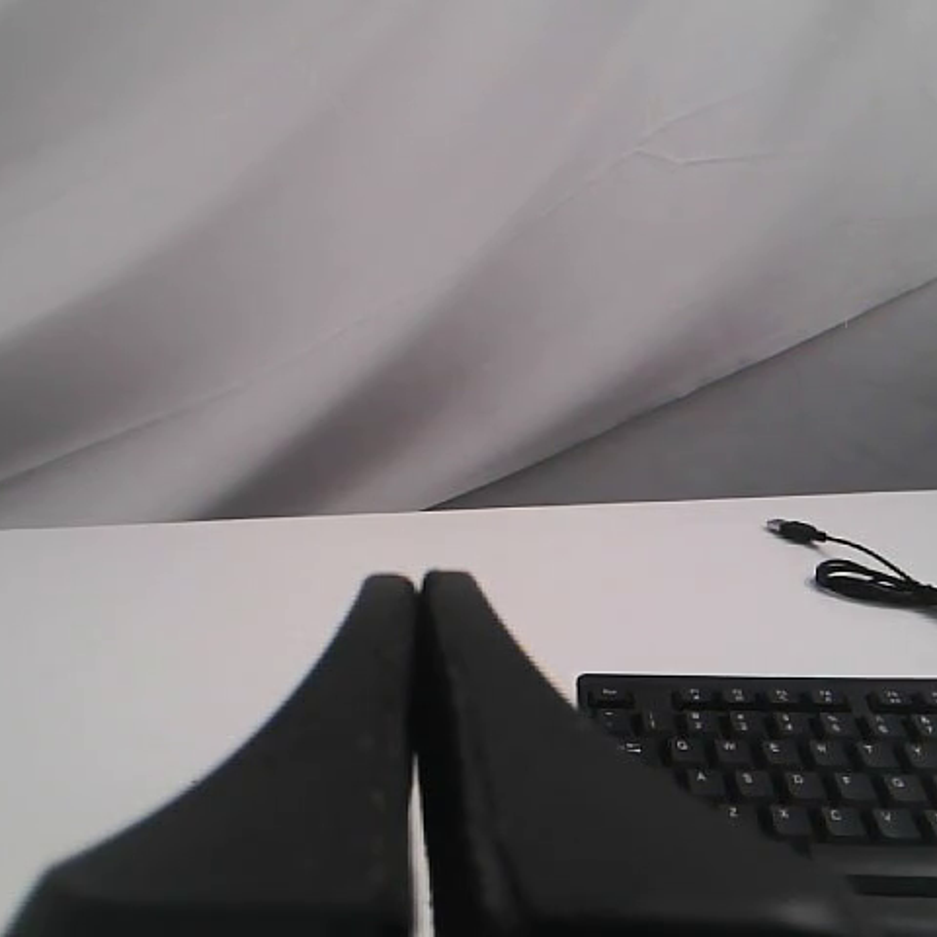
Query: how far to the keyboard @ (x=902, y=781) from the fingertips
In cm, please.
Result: 24.1
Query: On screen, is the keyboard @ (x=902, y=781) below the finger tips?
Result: yes
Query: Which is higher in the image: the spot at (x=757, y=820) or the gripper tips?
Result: the gripper tips
